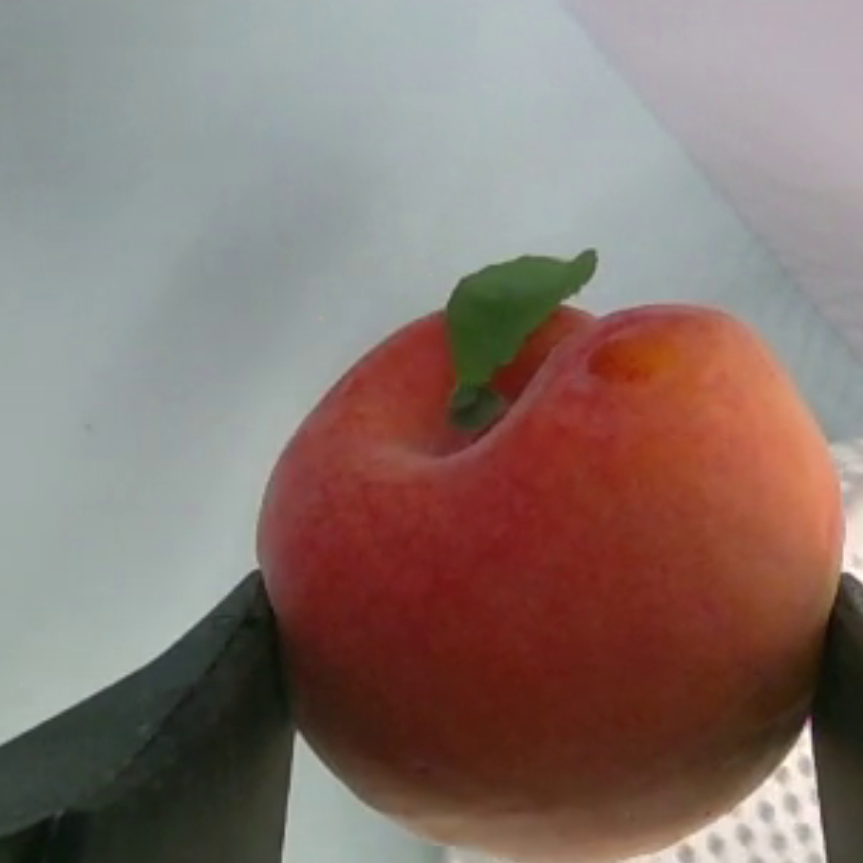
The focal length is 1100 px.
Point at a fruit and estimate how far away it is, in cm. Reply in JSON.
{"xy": [556, 588], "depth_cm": 10.6}
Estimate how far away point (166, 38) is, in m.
0.209
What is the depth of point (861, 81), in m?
0.261
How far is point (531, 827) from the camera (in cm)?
11.4
